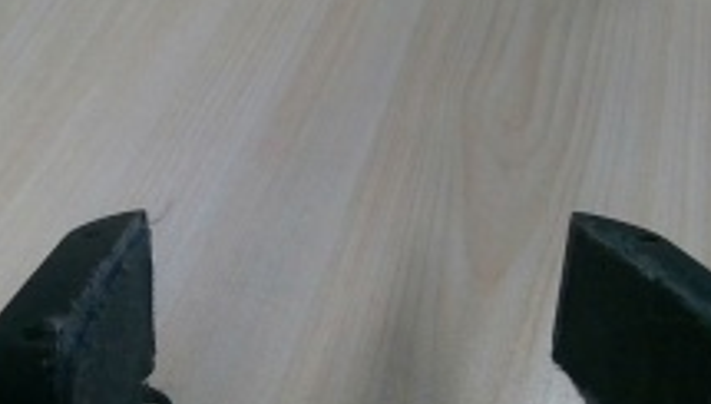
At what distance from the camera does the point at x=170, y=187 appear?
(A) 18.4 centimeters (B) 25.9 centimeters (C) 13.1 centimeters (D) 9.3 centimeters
(A) 18.4 centimeters
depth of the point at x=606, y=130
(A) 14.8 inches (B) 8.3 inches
(B) 8.3 inches
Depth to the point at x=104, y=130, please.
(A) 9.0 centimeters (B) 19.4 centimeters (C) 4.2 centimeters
(B) 19.4 centimeters
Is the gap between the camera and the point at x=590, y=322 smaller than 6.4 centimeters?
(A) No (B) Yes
(A) No
